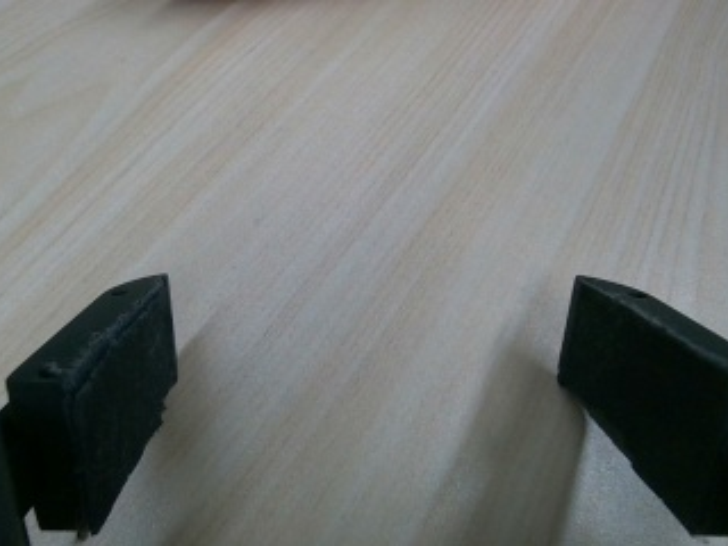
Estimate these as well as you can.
**Question:** Please report the distance between the lens and point (526, 130). Give it in centimeters. A rough figure will do.
**Answer:** 14 cm

**Question:** What's the z-distance of point (126, 267) from the camera? Give it in centimeters. A rough figure will do.
**Answer:** 11 cm

**Question:** Point (606, 114) vs point (695, 449): is the first one farther from the camera? Return a boolean.
**Answer:** true

**Question:** How much depth separates point (567, 383) from point (647, 153)? Give it in centimeters. A rough figure will do.
**Answer:** 3 cm

**Question:** In this photo, does point (494, 387) lie less than 5 cm from the point the shot was taken from? Return a boolean.
**Answer:** false

